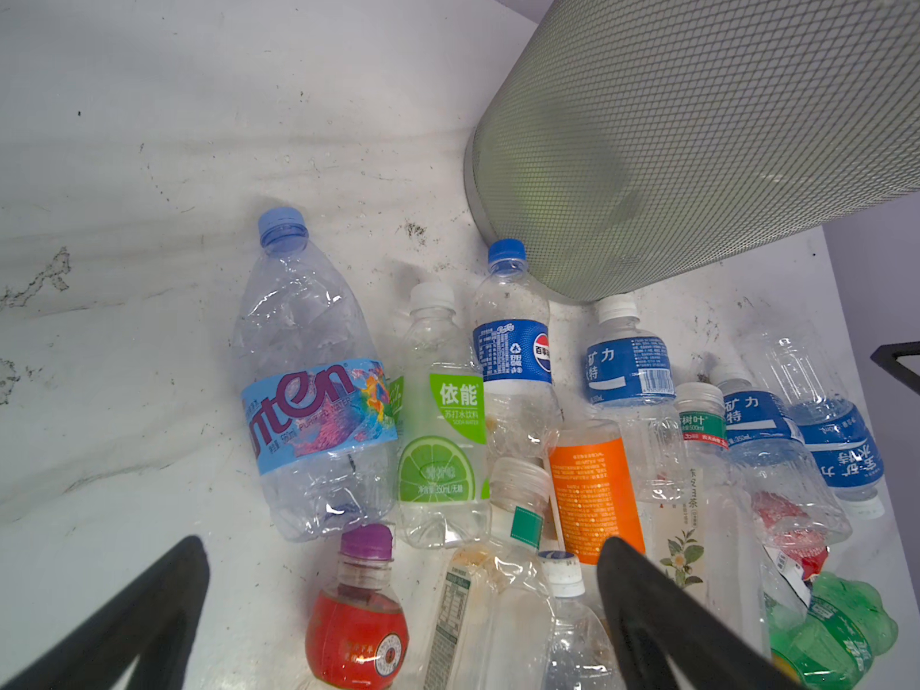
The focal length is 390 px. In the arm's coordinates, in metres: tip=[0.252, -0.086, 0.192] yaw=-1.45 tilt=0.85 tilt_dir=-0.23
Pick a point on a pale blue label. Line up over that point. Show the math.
Pale blue label: pixel (319, 411)
Where the gripper would land: (319, 521)
Error right in the picture ≈ -0.003 m
Error up in the picture ≈ 0.052 m
Picture right, in the arm's axes = (cos(yaw), sin(yaw)) = (cos(-1.45), sin(-1.45)) = (0.121, -0.993)
Picture up, in the arm's axes = (-sin(yaw), cos(yaw)) = (0.993, 0.121)
Move = error right × picture right + error up × picture up = -0.003 × (0.121, -0.993) + 0.052 × (0.993, 0.121) = (0.051, 0.009) m
Target = tip + move = (0.252, -0.086) + (0.051, 0.009) = (0.303, -0.077) m
Length of the move = √(0.051² + 0.009²) = 0.052 m
Lined up before the move (within 0.02 m)? 0.052 ≥ 0.02, so no
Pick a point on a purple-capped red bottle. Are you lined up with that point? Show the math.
Purple-capped red bottle: pixel (357, 621)
Where the gripper would land: (319, 521)
Error right in the picture ≈ 0.024 m
Error up in the picture ≈ -0.047 m
Picture right, in the arm's axes = (cos(yaw), sin(yaw)) = (cos(-1.45), sin(-1.45)) = (0.121, -0.993)
Picture up, in the arm's axes = (-sin(yaw), cos(yaw)) = (0.993, 0.121)
Move = error right × picture right + error up × picture up = 0.024 × (0.121, -0.993) + (-0.047) × (0.993, 0.121) = (-0.044, -0.030) m
Target = tip + move = (0.252, -0.086) + (-0.044, -0.030) = (0.208, -0.116) m
Length of the move = √((-0.044)² + (-0.030)²) = 0.053 m
Lined up (within 0.02 m)? 0.053 ≥ 0.02, so no
